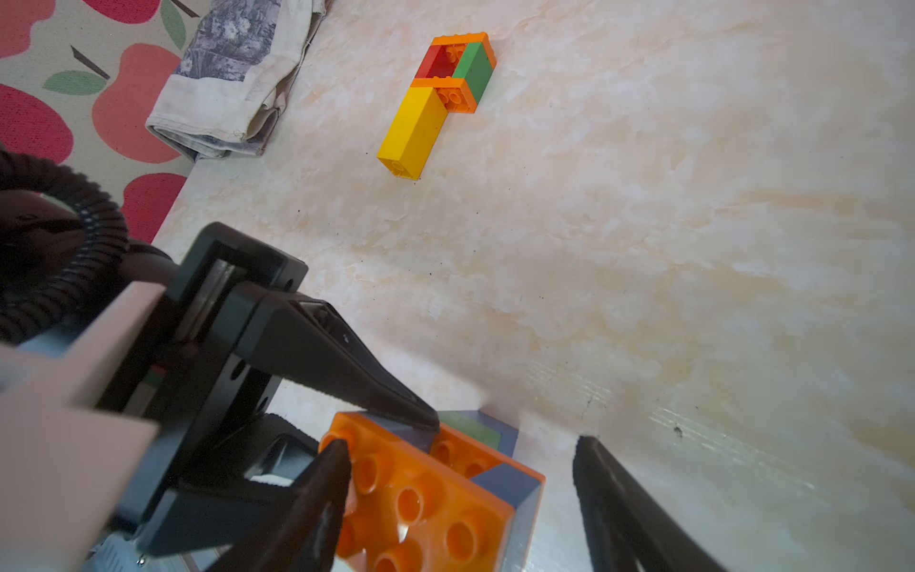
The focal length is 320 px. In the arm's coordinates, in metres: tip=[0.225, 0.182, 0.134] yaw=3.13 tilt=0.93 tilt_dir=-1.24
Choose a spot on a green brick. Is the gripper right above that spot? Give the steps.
Green brick: at (474, 68)
Going straight down, the gripper lands at: (545, 439)
Gap right in the picture ≈ -0.032 m
Gap up in the picture ≈ 0.295 m
Picture right, in the arm's axes = (cos(yaw), sin(yaw)) = (cos(3.13), sin(3.13)) = (-1.000, 0.012)
Picture up, in the arm's axes = (-sin(yaw), cos(yaw)) = (-0.012, -1.000)
Move = gap right * picture right + gap up * picture up = -0.032 * (-1.000, 0.012) + 0.295 * (-0.012, -1.000) = (0.028, -0.295) m
Target = tip + move = (0.225, 0.182) + (0.028, -0.295) = (0.253, -0.113) m
Length of the move = sqrt(0.028^2 + (-0.295)^2) = 0.296 m
Lined up (within 0.02 m)? 0.296 >= 0.02, so no
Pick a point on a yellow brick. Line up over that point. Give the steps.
Yellow brick: at (417, 124)
Going straight down, the gripper lands at: (545, 439)
Gap right in the picture ≈ -0.090 m
Gap up in the picture ≈ 0.252 m
Picture right, in the arm's axes = (cos(yaw), sin(yaw)) = (cos(3.13), sin(3.13)) = (-1.000, 0.012)
Picture up, in the arm's axes = (-sin(yaw), cos(yaw)) = (-0.012, -1.000)
Move = gap right * picture right + gap up * picture up = -0.090 * (-1.000, 0.012) + 0.252 * (-0.012, -1.000) = (0.087, -0.253) m
Target = tip + move = (0.225, 0.182) + (0.087, -0.253) = (0.312, -0.071) m
Length of the move = sqrt(0.087^2 + (-0.253)^2) = 0.268 m
Lined up before the move (within 0.02 m)? 0.268 >= 0.02, so no
